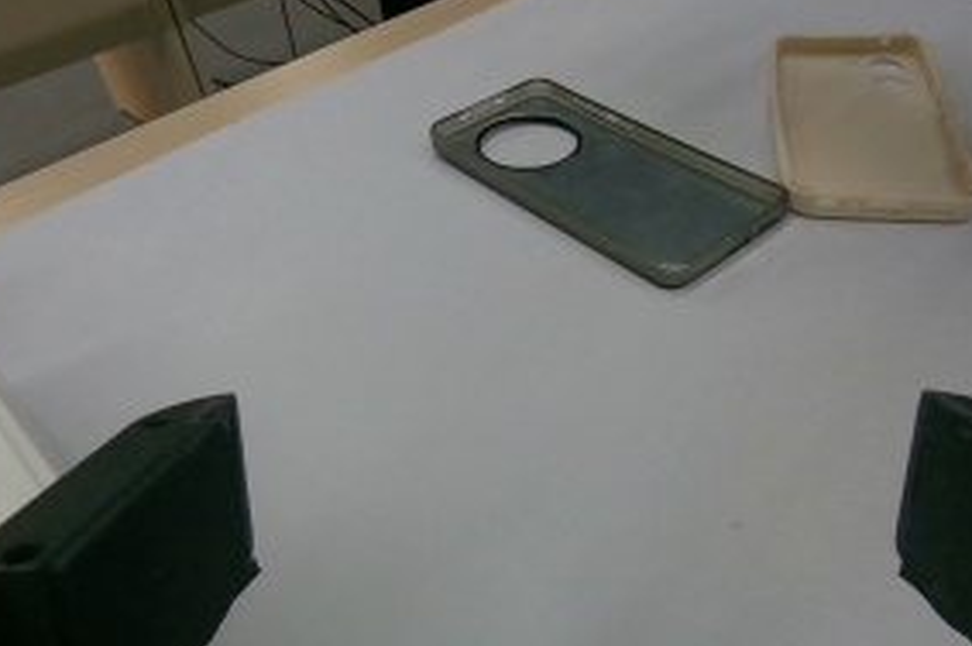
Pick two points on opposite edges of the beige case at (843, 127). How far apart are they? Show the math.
Actual size ~ 8.1 cm
Edges: (777, 127), (956, 127)
Size in the image = 956 - 777 = 179 px
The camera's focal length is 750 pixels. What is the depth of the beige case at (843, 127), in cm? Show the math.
Depth = focal length * actual size / size in the image = 750 * 8.1 / 179 = 33.9 cm
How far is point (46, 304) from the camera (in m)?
0.314
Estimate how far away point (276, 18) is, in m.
2.211
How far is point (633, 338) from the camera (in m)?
0.275
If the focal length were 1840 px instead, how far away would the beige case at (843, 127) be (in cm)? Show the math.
Depth = focal length * actual size / size in the image = 1840 * 8.1 / 179 = 83.3 cm
